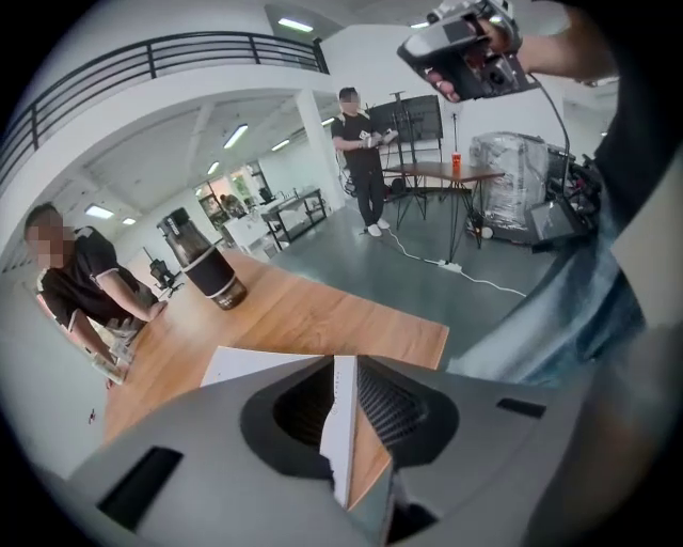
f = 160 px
What is the depth value of pixel (303, 143)?
approximately 13.9 feet
If you stretched a string from pixel (380, 260) straight to the book at pixel (251, 368), how long would it be?
approximately 5.0 feet
Which is more close to camera, pixel (380, 260) or the book at pixel (251, 368)?
the book at pixel (251, 368)
Length of the straight line joining pixel (471, 311) and pixel (424, 313)?
approximately 1.1 feet
Is pixel (469, 167) or is pixel (332, 214) the farther one from the camera?
pixel (332, 214)
